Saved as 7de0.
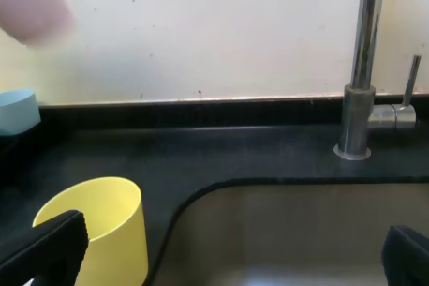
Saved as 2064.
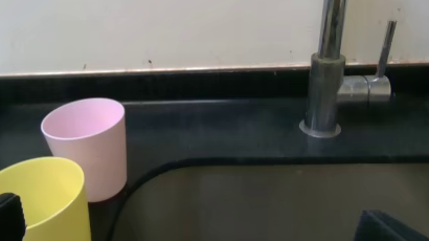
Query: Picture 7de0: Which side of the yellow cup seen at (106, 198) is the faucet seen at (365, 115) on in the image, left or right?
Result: right
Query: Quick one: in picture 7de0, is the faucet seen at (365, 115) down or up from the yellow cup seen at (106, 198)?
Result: up
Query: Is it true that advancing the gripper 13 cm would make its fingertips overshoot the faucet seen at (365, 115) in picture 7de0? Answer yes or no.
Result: no
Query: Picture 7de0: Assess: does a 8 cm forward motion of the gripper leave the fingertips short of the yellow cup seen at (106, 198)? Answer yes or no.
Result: yes
